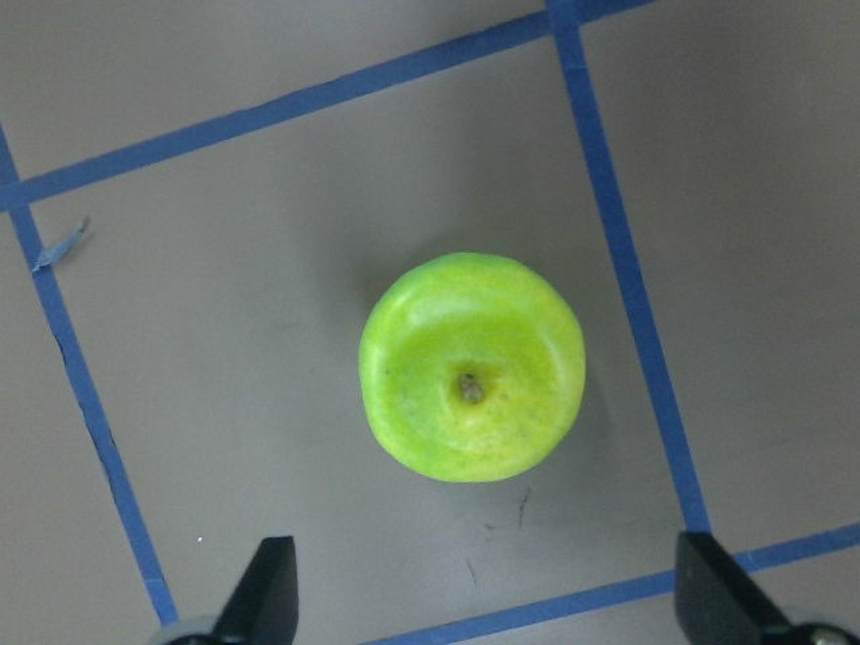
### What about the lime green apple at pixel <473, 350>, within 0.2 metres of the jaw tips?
Yes

